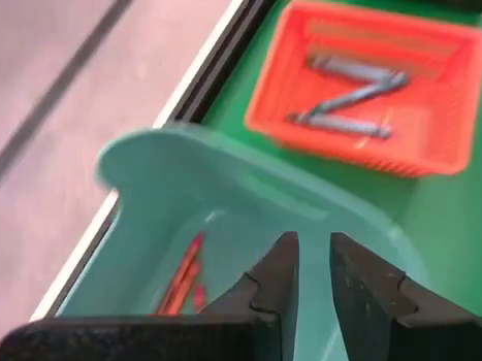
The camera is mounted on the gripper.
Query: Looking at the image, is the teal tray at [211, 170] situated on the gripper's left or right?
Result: Left, no doubt.
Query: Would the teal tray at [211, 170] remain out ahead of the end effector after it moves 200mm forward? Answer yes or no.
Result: no
